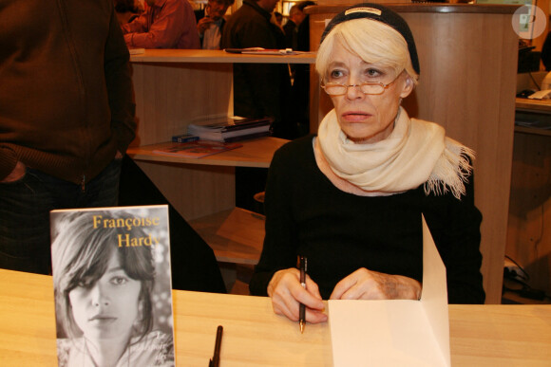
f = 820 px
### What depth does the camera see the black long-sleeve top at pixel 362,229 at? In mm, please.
1498

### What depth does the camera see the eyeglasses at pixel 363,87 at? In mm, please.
1453

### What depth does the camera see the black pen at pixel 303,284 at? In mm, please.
1249

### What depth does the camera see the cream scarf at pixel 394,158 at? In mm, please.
1502

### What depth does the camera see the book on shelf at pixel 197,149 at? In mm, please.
2242

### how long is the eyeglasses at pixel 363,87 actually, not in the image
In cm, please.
13

